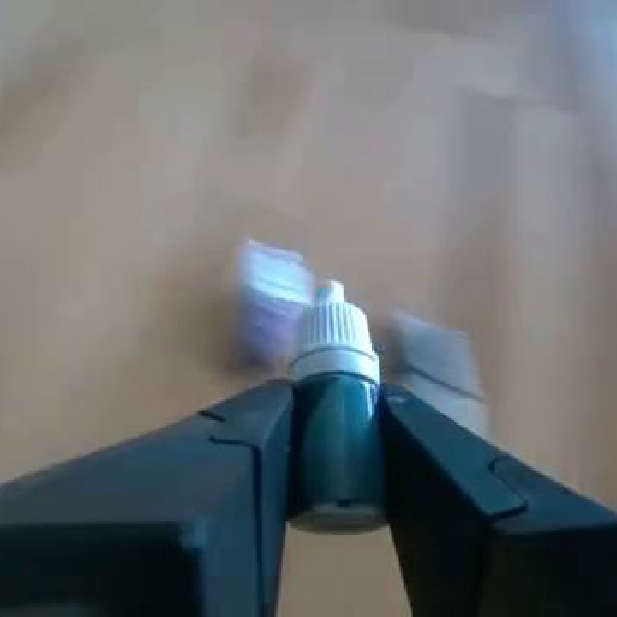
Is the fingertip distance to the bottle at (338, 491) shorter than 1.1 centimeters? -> no
